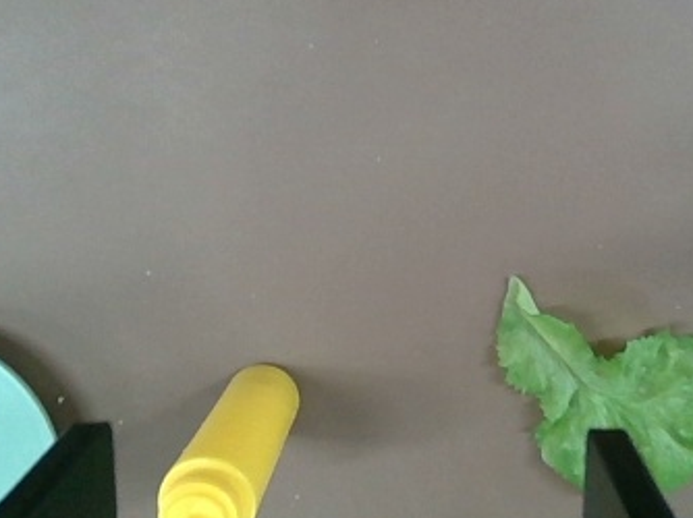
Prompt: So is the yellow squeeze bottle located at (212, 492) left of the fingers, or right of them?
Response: left

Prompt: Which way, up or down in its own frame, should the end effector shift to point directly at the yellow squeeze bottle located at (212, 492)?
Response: down

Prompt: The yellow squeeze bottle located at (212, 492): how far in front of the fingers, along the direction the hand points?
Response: 20.2 cm

